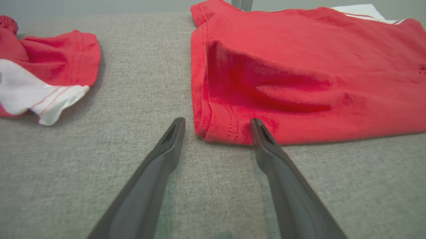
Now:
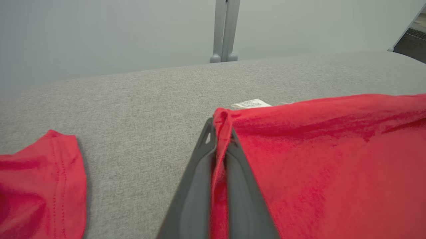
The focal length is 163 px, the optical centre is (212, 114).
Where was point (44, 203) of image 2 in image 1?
[64, 61]
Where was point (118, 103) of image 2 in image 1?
[134, 23]
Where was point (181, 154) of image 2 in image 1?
[184, 53]
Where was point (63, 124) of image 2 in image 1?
[86, 33]
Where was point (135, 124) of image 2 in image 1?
[147, 35]
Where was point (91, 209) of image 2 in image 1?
[102, 77]
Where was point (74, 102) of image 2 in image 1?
[96, 22]
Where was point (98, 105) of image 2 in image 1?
[116, 24]
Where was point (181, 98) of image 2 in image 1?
[191, 23]
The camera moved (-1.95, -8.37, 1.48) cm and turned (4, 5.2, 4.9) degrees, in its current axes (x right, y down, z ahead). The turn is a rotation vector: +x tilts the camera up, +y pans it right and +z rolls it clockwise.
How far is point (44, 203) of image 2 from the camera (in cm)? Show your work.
Same point in image 1: (64, 61)
Lens distortion: too large to triangulate
Depth by eye ≈ 10.2 cm
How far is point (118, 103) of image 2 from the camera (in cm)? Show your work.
Same point in image 1: (134, 23)
Lens distortion: small
Corrected for the turn = (134, 23) rotated by (-4, -5.2, -4.9) degrees = (111, 41)
Parallax in y = 41 - 103 = -62 px
Pixels from centre = 41 - 114 = -73 px
Depth = (focal length * move down - pixels from centre * move ahead) / parallax = (163 * (-8.37) - (-73) * 1.48) / (-62) = (-1364.31 - (-108.04)) / (-62) = -1256.27 / (-62) = 20.3 cm
